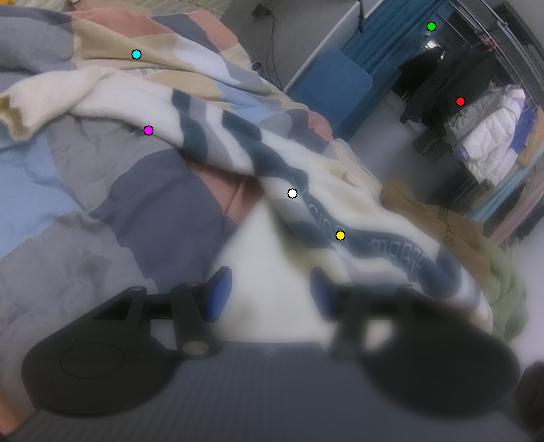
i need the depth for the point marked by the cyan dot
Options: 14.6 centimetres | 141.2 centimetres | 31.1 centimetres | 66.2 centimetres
31.1 centimetres
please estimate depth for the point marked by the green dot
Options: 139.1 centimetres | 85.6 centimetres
139.1 centimetres
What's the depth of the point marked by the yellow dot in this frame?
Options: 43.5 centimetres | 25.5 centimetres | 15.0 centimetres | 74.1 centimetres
43.5 centimetres
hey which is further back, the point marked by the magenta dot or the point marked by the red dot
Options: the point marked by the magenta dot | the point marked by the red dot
the point marked by the red dot
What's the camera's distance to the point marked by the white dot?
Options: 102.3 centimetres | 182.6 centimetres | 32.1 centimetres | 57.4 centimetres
32.1 centimetres
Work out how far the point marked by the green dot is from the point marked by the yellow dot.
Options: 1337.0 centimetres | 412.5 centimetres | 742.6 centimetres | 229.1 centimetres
229.1 centimetres
